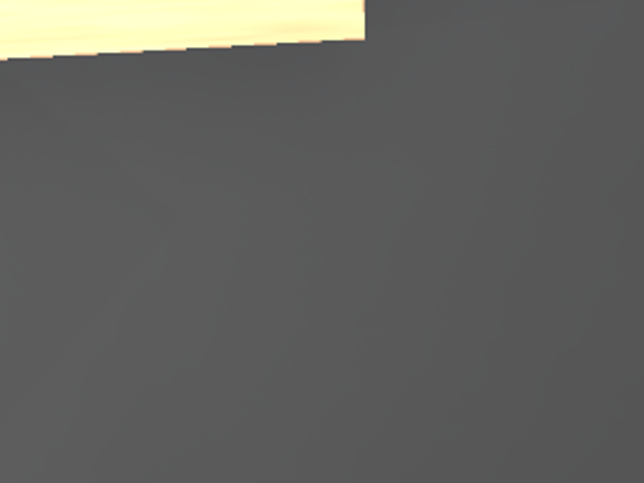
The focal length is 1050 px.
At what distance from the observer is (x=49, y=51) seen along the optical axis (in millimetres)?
219

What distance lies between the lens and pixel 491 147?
26.5cm

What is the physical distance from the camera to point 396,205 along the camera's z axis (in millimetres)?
264

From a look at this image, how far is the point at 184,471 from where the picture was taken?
27.2cm
